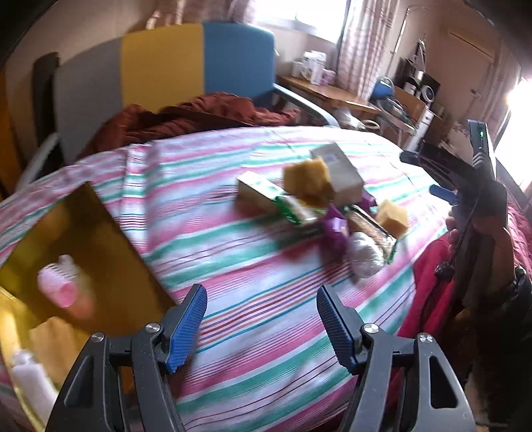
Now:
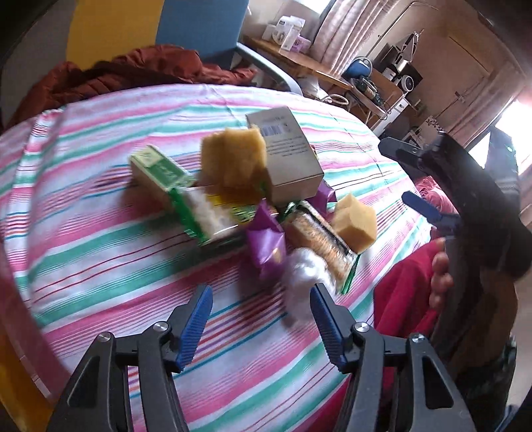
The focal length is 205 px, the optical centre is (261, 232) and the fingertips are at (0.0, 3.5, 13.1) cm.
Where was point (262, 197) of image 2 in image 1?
[328, 201]
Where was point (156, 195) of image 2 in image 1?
[259, 204]
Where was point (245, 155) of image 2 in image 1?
[317, 176]
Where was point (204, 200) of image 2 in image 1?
[296, 202]
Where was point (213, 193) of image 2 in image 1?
[300, 199]
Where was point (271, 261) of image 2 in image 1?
[341, 237]
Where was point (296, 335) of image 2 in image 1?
[360, 288]
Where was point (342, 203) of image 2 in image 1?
[381, 205]
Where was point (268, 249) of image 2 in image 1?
[338, 229]
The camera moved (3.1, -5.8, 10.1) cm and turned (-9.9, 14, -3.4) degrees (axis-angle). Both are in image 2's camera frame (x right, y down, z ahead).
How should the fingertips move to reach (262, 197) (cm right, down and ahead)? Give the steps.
Same point in image 1: (328, 201)
Lens distortion: small
Without the rotation = (328, 201) rotated by (9.9, -14, 3.4) degrees = (280, 168)
Shift in y = 168 - 197 = -29 px
Pixels from centre = 168 - 232 = -64 px
Depth = (focal length * move down - pixels from centre * move ahead) / shift = (205 * (-5.8) - (-64) * 10.1) / (-29) = (-1189 - (-646.4)) / (-29) = -542.6 / (-29) = 18.7 cm
Right of the camera = (x - centre x) * depth / focal length = (262 - 261) * 18.7 / 205 = 0.1 cm
Down from the camera = (y - centre y) * depth / focal length = (197 - 232) * 18.7 / 205 = -3.2 cm
Offset = (right, down, depth) - fingertips = (0.1, -3.2, 18.7) - (0.0, 3.5, 13.1) = (0.1, -6.7, 5.6) cm
Would the fingertips close on that exact spot? no
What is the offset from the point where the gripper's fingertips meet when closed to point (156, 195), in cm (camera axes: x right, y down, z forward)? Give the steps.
Same point in image 1: (259, 204)
Lens distortion: too large to triangulate
Depth ~ 17.5 cm
Right of the camera ~ -10.0 cm
Down from the camera ~ -3.5 cm
Offset = (right, down, depth) - fingertips = (-10.0, -3.5, 17.5) - (0.0, 3.5, 13.1) = (-10.0, -7.0, 4.4) cm
Would the fingertips close on that exact spot? no
